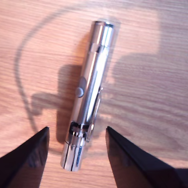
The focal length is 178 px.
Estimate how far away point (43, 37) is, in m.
0.138
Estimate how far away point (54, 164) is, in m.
0.157
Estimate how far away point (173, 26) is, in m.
0.122
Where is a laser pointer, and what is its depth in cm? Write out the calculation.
Location: (86, 95)
Edges: (71, 170), (105, 21)
Span in pixels = sqrt((105 - 71)**2 + (170 - 21)**2) = 153 px
Physical span ~ 11.3 cm
Depth = focal length * physical span / span in pixels = 178 * 11.3 / 153 = 13.1 cm
